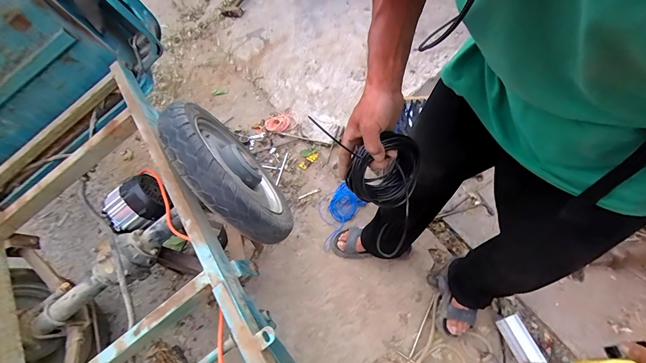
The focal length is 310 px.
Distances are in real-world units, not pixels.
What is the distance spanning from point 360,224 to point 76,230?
1130 millimetres

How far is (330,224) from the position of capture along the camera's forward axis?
125.0 cm

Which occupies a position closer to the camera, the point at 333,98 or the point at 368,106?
the point at 368,106

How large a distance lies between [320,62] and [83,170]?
1.199m

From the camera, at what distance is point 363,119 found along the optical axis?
1.433ft

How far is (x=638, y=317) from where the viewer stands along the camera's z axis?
1.021 m

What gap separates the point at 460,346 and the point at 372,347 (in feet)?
0.907

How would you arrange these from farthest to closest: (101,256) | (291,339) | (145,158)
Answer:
1. (145,158)
2. (291,339)
3. (101,256)

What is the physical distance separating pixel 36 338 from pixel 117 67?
757 mm

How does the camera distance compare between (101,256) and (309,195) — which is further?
(309,195)

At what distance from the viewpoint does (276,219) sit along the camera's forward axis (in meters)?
0.709

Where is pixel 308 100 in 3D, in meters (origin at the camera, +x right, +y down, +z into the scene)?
(-0.071, -0.400, 1.541)

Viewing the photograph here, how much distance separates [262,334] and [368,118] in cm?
40.4

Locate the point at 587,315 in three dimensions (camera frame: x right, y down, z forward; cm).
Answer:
(87.8, 44.3, 103.0)

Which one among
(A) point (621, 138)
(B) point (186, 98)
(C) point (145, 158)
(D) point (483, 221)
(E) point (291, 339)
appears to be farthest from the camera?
(B) point (186, 98)

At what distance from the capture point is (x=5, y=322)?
745 mm

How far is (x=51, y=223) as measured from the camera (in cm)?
125.3

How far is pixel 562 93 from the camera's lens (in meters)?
0.333

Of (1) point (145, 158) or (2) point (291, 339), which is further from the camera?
(1) point (145, 158)

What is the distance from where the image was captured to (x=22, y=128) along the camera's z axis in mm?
922

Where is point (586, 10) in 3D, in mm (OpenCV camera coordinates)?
(185, -120, 218)

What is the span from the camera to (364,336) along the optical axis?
1001mm

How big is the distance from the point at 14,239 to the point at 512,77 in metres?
1.242
